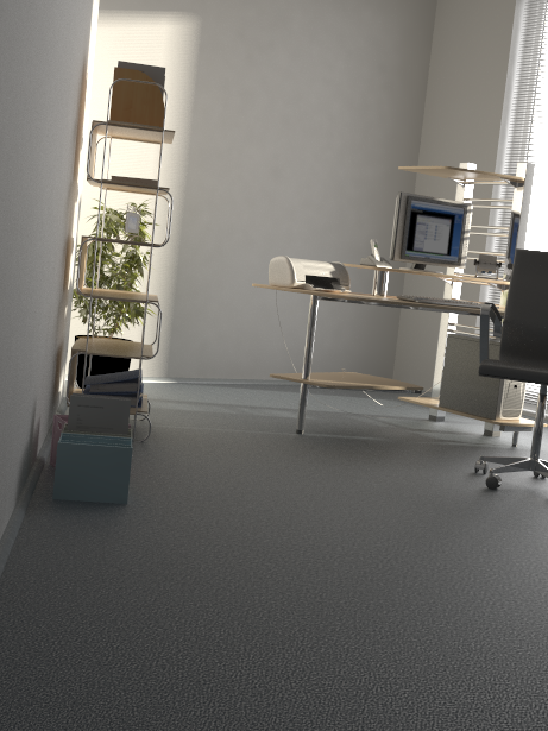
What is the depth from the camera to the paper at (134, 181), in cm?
495.0
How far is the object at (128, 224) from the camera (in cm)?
486.6
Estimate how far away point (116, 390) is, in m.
4.89
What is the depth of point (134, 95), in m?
4.70
